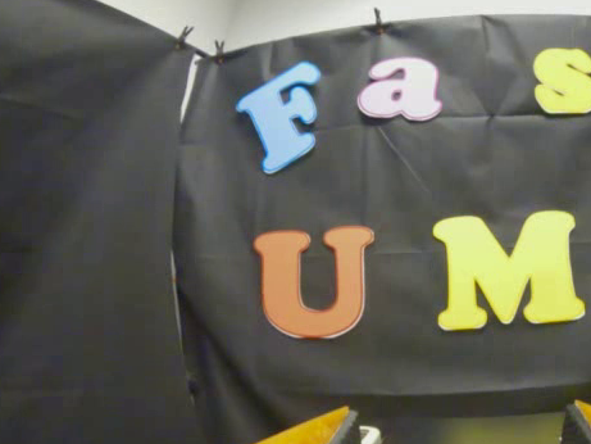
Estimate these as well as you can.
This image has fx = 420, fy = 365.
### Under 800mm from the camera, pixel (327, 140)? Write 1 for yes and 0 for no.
0

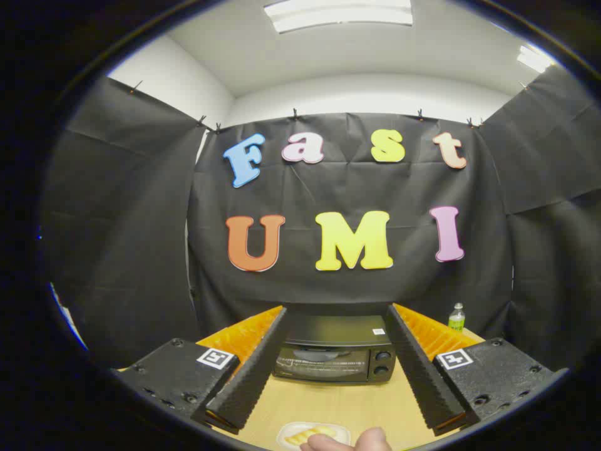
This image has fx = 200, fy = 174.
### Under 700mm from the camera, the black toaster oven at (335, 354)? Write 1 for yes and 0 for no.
1

